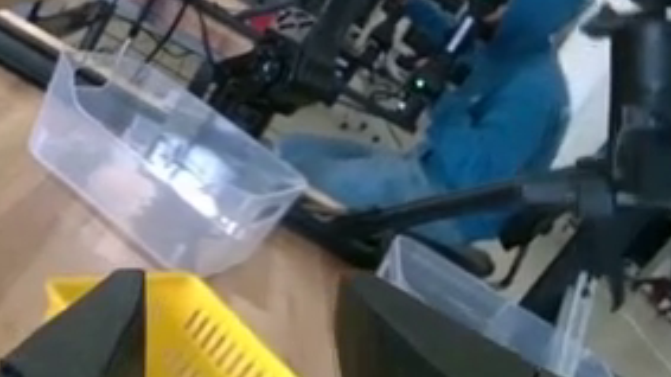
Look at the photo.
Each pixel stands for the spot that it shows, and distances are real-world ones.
Input: Work out how far the spot at pixel <69, 110> is from the spot at pixel <361, 368>. No need to be exact.
Output: 50 centimetres
Input: How much more distant from the viewpoint is the spot at pixel <69, 110> than the spot at pixel <425, 349>? No need to be exact.
Output: 47 centimetres
Input: How far does the spot at pixel <361, 368> lie from the point of view of this shot? No need to be exact.
Output: 10 centimetres
